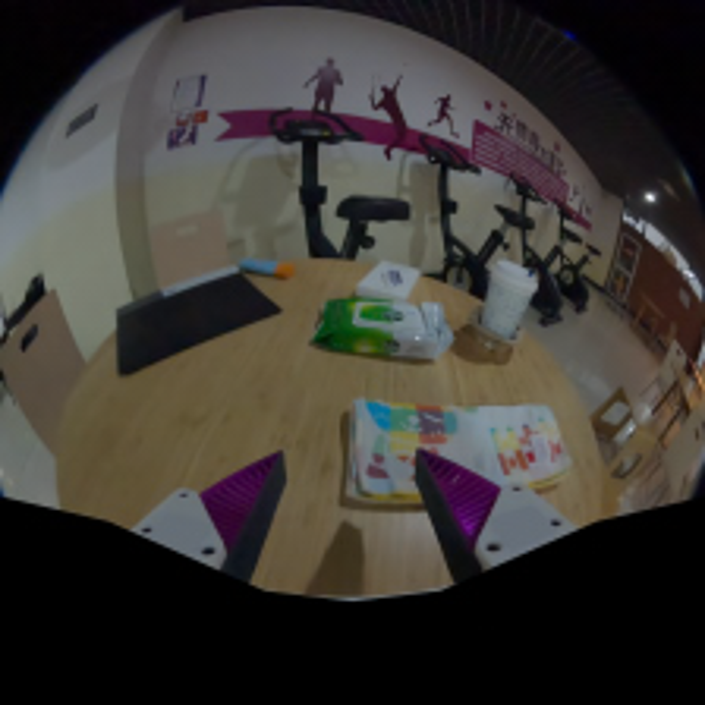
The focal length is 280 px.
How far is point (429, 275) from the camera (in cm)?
267.7
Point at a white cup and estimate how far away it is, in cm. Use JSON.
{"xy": [508, 297], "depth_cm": 39.7}
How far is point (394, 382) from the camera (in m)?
0.38
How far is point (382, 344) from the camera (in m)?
0.41
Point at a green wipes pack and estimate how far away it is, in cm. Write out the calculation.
Location: (379, 328)
Endpoints: (320, 322), (452, 334)
Size in pixels = sqrt((452 - 320)^2 + (334 - 322)^2) = 133 px
True size: about 21.0 cm
Depth = focal length * true size / size in pixels = 280 * 21.0 / 133 = 44.2 cm
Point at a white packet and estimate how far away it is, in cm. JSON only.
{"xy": [391, 281], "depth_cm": 59.0}
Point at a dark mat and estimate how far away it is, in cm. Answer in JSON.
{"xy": [190, 319], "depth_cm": 44.0}
